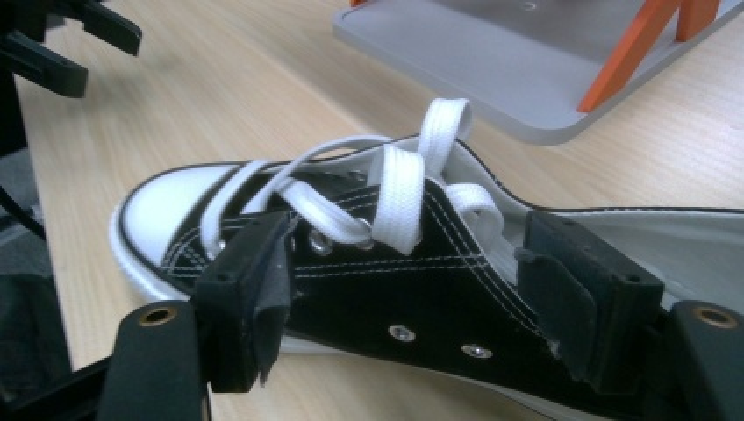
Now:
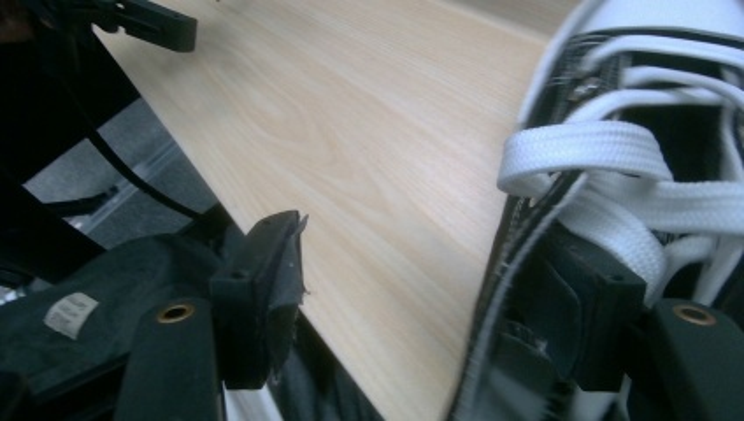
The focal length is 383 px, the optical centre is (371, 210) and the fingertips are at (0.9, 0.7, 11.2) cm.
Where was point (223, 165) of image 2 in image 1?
[72, 222]
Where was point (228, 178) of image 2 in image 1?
[71, 234]
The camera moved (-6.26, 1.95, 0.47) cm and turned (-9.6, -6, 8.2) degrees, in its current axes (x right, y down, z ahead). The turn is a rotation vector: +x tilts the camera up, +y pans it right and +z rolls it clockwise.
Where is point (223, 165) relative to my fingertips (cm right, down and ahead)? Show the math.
Same point in image 1: (72, 222)
Lens distortion: small
With the camera's turn undone = (72, 222) rotated by (9.6, 6, -8.2) degrees = (132, 196)
Disparity in x = 132 - 223 = -91 px
Pixels from centre = 132 - 371 = -239 px
Depth = (focal length * move right - pixels from centre * move ahead) / disparity = (383 * (-6.26) - (-239) * 0.47) / (-91) = (-2397.58 - (-112.33)) / (-91) = -2285.25 / (-91) = 25.1 cm
Right of the camera = (x - centre x) * depth / focal length = (223 - 371) * 25.1 / 383 = -9.7 cm
Down from the camera = (y - centre y) * depth / focal length = (165 - 210) * 25.1 / 383 = -2.9 cm
Offset = (right, down, depth) - fingertips = (-9.7, -2.9, 25.1) - (0.9, 0.7, 11.2) = (-10.6, -3.6, 13.9) cm
Between the fingers? no
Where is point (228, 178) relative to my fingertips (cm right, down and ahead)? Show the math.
Same point in image 1: (71, 234)
Lens distortion: small
With the camera's turn undone = (71, 234) rotated by (9.6, 6, -8.2) degrees = (134, 207)
Disparity in x = 134 - 228 = -94 px
Pixels from centre = 134 - 371 = -237 px
Depth = (focal length * move right - pixels from centre * move ahead) / disparity = (383 * (-6.26) - (-237) * 0.47) / (-94) = (-2397.58 - (-111.39)) / (-94) = -2286.19 / (-94) = 24.3 cm
Right of the camera = (x - centre x) * depth / focal length = (228 - 371) * 24.3 / 383 = -9.1 cm
Down from the camera = (y - centre y) * depth / focal length = (178 - 210) * 24.3 / 383 = -2.0 cm
Offset = (right, down, depth) - fingertips = (-9.1, -2.0, 24.3) - (0.9, 0.7, 11.2) = (-10.0, -2.7, 13.1) cm
Between the fingers? no
